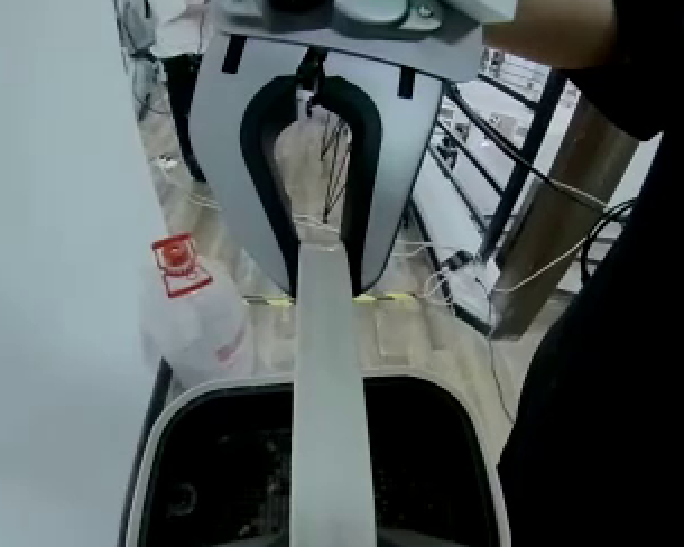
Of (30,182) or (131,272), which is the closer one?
(30,182)

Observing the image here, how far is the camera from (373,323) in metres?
1.342

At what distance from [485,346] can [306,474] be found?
4.594 feet

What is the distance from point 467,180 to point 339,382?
6.341 ft

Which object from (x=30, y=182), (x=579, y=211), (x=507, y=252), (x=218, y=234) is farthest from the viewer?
(x=218, y=234)

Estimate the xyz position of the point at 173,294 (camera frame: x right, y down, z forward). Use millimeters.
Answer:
(-388, 36, 739)

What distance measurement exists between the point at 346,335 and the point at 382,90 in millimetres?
98

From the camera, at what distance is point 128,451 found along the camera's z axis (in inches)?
28.87

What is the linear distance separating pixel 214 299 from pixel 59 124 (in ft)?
1.722

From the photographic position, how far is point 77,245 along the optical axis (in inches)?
24.59

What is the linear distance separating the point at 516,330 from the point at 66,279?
60.19 inches

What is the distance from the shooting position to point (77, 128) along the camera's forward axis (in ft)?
2.034

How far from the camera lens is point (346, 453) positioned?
0.083 m

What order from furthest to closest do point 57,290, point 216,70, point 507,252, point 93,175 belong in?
point 507,252 → point 93,175 → point 57,290 → point 216,70

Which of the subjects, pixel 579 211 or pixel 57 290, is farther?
pixel 579 211

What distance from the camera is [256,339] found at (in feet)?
4.049

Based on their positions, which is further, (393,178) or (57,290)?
(57,290)

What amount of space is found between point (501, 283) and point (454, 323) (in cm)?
25.2

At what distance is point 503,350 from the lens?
131.8 centimetres

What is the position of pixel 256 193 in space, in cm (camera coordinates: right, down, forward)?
(-3.4, -3.3, 13.9)

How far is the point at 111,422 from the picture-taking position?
2.216 feet

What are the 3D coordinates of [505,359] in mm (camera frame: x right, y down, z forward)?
(672, 324, 1284)

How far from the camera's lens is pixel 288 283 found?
150 millimetres
